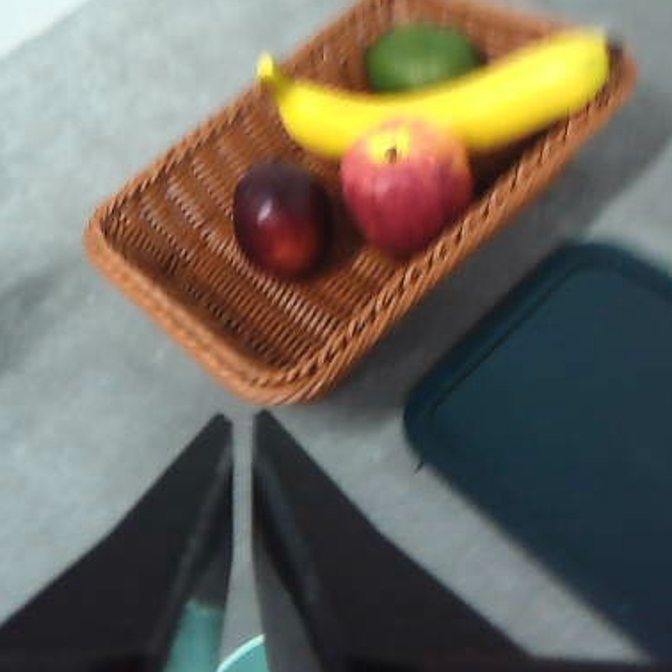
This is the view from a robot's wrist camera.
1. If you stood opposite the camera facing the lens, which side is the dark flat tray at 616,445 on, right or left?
Left
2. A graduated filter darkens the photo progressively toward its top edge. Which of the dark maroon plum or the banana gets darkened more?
The banana
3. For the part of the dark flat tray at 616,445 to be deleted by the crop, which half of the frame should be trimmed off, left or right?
Right
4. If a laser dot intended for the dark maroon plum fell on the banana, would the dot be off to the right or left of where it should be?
Right
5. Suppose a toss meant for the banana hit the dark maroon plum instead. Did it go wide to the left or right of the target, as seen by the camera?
Left
